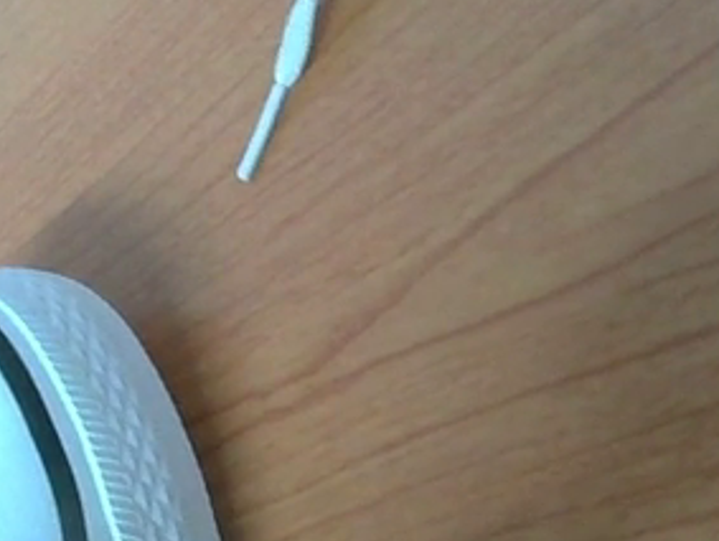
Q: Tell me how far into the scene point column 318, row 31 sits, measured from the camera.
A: Its depth is about 18.1 centimeters.
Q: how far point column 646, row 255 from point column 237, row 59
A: They're about 9.2 centimeters apart.
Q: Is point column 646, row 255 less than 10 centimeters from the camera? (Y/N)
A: N
